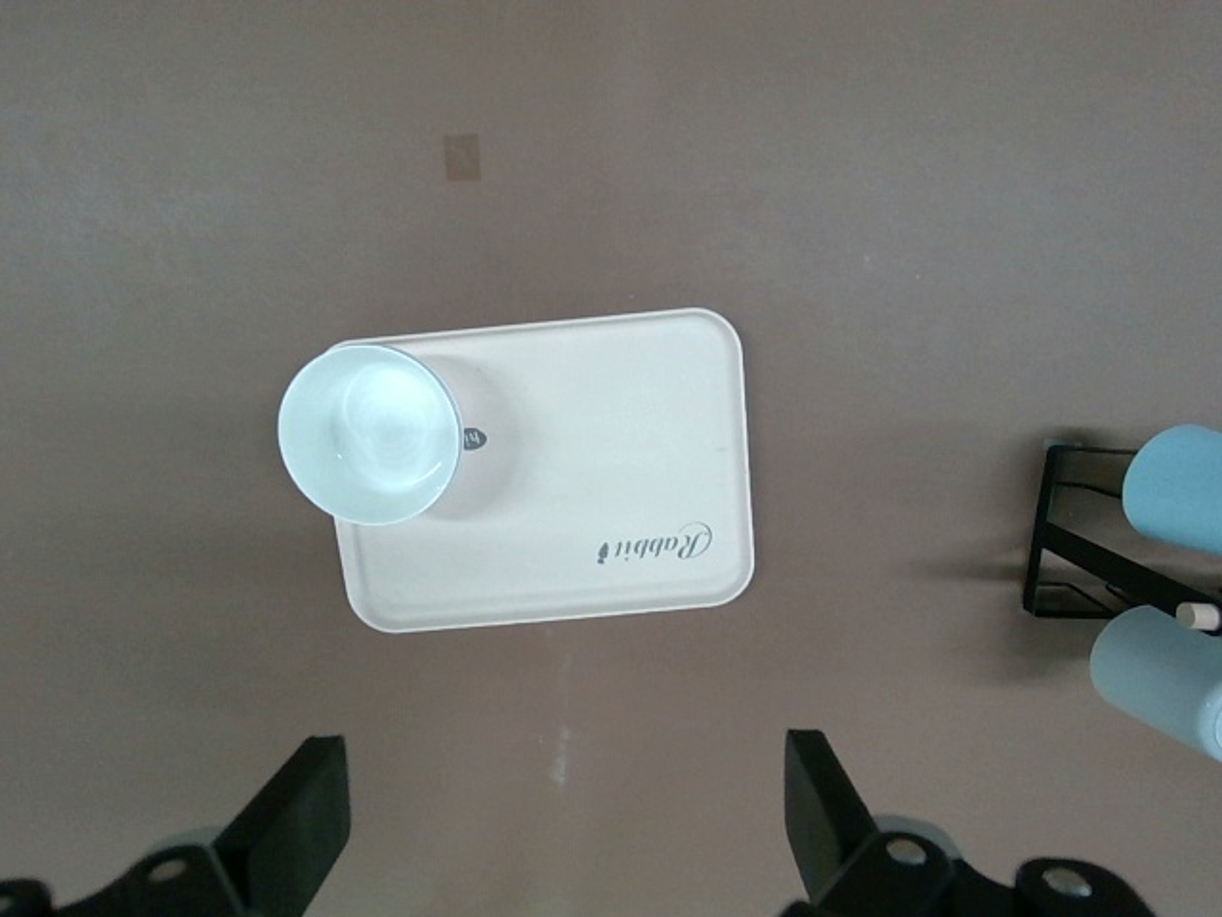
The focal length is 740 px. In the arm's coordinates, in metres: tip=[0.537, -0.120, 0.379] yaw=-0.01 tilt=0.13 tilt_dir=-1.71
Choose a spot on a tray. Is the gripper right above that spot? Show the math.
Tray: pixel (629, 442)
Going straight down, the gripper lands at: (611, 439)
Gap right in the image ≈ 0.012 m
Gap up in the image ≈ -0.002 m
Image right, in the arm's axes = (cos(yaw), sin(yaw)) = (cos(-0.01), sin(-0.01)) = (1.000, -0.010)
Image up, in the arm's axes = (-sin(yaw), cos(yaw)) = (0.010, 1.000)
Move = gap right * image right + gap up * image up = 0.012 * (1.000, -0.010) + (-0.002) * (0.010, 1.000) = (0.012, -0.002) m
New position = tip + move = (0.537, -0.120) + (0.012, -0.002) = (0.549, -0.122) m
Length of the move = sqrt(0.012^2 + (-0.002)^2) = 0.012 m
Lined up (within 0.02 m)? 0.012 < 0.02, so yes
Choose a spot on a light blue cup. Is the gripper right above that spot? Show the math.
Light blue cup: pixel (1175, 486)
Going straight down, the gripper lands at: (611, 439)
Gap right in the image ≈ 0.335 m
Gap up in the image ≈ -0.015 m
Image right, in the arm's axes = (cos(yaw), sin(yaw)) = (cos(-0.01), sin(-0.01)) = (1.000, -0.010)
Image up, in the arm's axes = (-sin(yaw), cos(yaw)) = (0.010, 1.000)
Move = gap right * image right + gap up * image up = 0.335 * (1.000, -0.010) + (-0.015) * (0.010, 1.000) = (0.335, -0.018) m
New position = tip + move = (0.537, -0.120) + (0.335, -0.018) = (0.872, -0.138) m
Length of the move = sqrt(0.335^2 + (-0.018)^2) = 0.335 m
Lined up (within 0.02 m)? 0.335 >= 0.02, so no
